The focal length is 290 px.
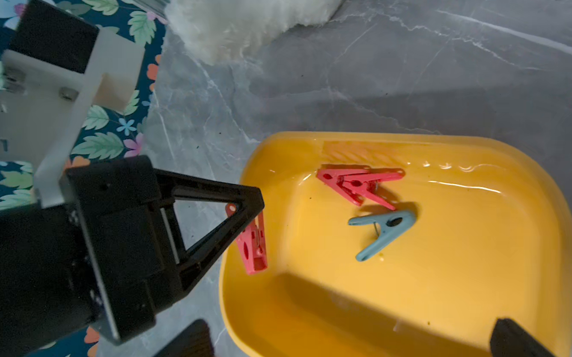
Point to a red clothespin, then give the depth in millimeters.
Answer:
(253, 245), 237 millimeters

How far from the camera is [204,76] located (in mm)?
489

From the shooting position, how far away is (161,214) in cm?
12.6

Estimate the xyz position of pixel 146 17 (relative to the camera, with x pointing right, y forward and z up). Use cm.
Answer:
(-26.6, 62.7, 29.8)

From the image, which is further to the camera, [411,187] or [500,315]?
[411,187]

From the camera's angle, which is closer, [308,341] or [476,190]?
[476,190]

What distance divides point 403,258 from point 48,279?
199 millimetres

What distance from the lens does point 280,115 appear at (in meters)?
0.349

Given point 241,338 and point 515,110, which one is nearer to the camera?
point 515,110

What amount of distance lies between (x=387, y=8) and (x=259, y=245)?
0.241 metres

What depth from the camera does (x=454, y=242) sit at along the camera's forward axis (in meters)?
0.190

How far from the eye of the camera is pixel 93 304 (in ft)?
0.374

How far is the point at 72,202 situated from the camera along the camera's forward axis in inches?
4.57

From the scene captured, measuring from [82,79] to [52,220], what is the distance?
0.197 feet

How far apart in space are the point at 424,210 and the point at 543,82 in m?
0.119

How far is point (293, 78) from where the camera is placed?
13.57 inches

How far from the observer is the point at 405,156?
19.0 centimetres

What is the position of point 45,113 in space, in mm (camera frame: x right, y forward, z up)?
(-97, 142, 26)
